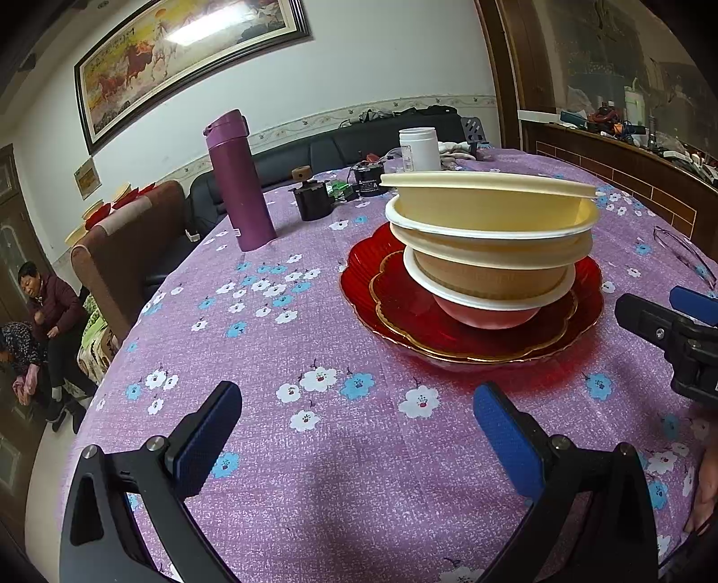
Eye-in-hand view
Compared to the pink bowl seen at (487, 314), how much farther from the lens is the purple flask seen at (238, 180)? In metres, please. 0.200 m
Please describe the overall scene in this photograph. The photograph shows a room in which a table with a purple floral cloth holds a stack of bowls on red scalloped dishes, a tall purple flask and several smaller items. Black gripper jaws with blue pads appear in the foreground. Behind the table are a dark sofa, a large framed picture on the wall and people at the far left.
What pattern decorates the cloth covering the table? White and blue flowers
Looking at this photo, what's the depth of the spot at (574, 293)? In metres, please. 0.159 m
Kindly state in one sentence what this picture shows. The picture shows a wide-angle view of stacked bowls and other household items on a cloth-covered table in a room, with gripper jaws visible in the foreground.
